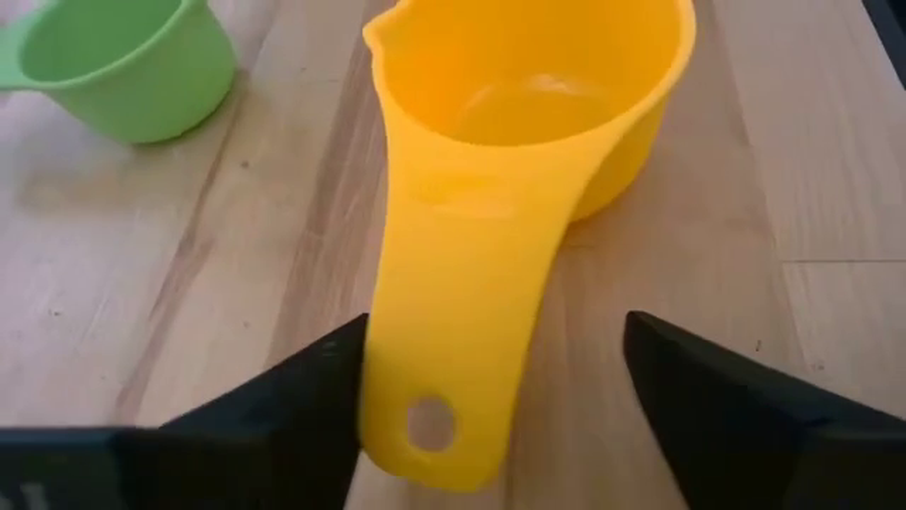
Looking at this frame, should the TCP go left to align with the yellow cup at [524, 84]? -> No.
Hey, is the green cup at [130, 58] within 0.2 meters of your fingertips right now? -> Yes.
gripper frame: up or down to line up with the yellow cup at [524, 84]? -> up
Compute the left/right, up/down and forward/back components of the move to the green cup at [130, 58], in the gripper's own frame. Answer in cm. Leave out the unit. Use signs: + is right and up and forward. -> -12.0, 6.7, 7.0
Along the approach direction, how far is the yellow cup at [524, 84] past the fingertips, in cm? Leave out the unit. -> 6.0
